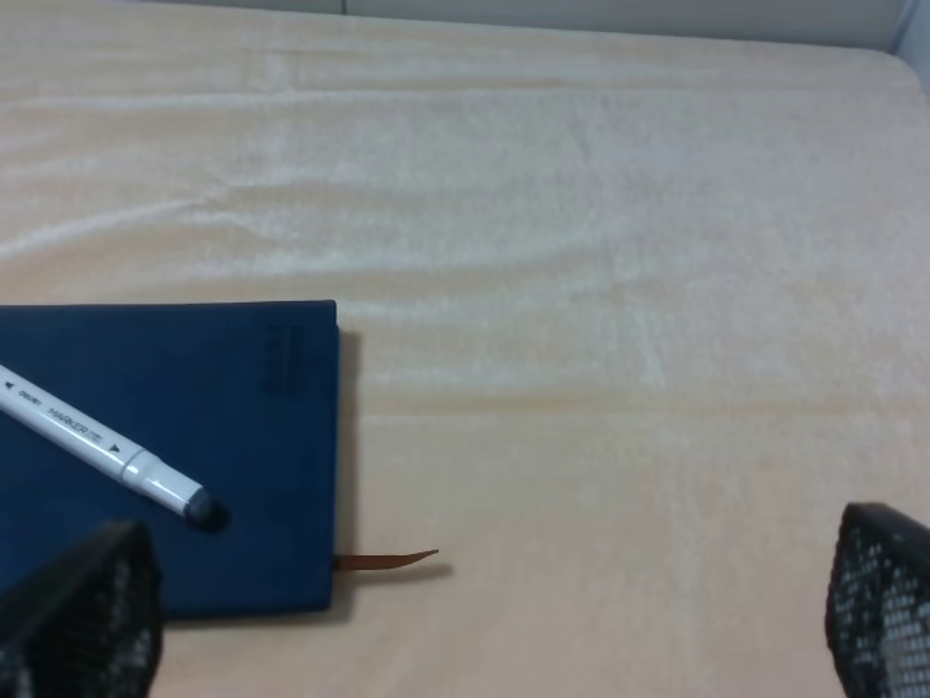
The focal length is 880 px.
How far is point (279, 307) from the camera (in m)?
0.439
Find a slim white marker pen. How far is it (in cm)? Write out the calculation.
Position in the image: (121, 458)
Opposite edges: (91, 464), (111, 430)
Size in pixels = √((111 − 91)² + (464 − 430)²) = 39 px
True size ≈ 1.6 cm
Depth = focal length × true size ÷ size in pixels = 880 × 1.6 ÷ 39 = 36.1 cm
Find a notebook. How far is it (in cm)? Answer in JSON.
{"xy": [224, 388], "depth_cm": 40.8}
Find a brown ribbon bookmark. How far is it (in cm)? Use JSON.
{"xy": [343, 563], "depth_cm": 36.8}
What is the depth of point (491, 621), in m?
0.364
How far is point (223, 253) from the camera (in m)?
0.485
